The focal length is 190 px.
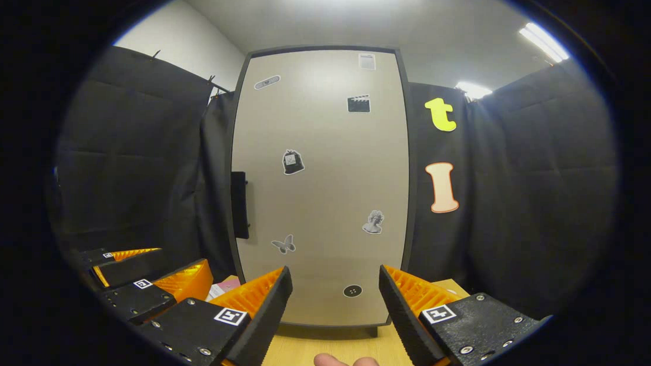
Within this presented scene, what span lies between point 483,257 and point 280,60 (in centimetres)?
115.6

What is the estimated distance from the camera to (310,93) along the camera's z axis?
35.4 cm

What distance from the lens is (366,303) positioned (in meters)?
0.356

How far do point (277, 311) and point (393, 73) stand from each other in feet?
1.592

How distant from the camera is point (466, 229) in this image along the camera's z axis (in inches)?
29.50

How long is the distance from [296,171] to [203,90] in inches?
56.95

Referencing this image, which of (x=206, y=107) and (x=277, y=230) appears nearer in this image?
(x=277, y=230)

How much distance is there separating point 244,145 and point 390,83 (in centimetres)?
34.6

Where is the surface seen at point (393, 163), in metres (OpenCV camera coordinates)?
(0.131, -0.044, 0.342)

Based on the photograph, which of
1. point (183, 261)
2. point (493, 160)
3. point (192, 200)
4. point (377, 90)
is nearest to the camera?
point (377, 90)

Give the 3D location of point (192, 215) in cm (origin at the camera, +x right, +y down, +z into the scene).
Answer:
(-88.8, 24.0, 101.0)

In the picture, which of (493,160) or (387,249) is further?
(493,160)

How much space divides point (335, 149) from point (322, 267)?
0.276 meters

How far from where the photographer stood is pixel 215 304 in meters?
0.074

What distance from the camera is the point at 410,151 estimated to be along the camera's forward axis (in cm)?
33.6

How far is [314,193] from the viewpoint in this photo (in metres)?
0.360

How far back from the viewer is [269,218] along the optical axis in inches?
14.39

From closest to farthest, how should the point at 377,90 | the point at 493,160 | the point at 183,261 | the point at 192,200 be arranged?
the point at 377,90
the point at 493,160
the point at 183,261
the point at 192,200

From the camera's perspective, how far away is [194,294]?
8.4 centimetres

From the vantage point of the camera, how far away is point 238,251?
363mm

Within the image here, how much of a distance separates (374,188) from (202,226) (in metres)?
1.181

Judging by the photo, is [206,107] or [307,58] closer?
[307,58]

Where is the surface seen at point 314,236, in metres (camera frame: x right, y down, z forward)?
(-0.023, 0.121, 0.362)
